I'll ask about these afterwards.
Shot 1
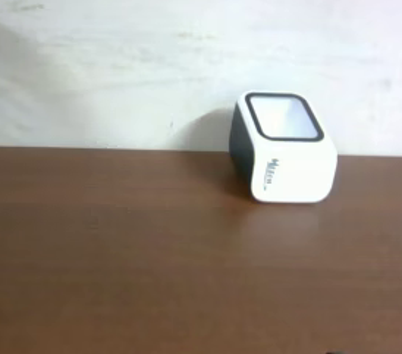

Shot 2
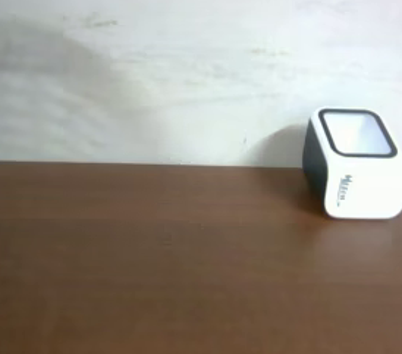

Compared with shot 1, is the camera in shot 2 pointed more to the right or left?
Left.

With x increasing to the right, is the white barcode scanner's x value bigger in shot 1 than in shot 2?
No.

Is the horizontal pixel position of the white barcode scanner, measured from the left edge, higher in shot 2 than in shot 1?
Yes.

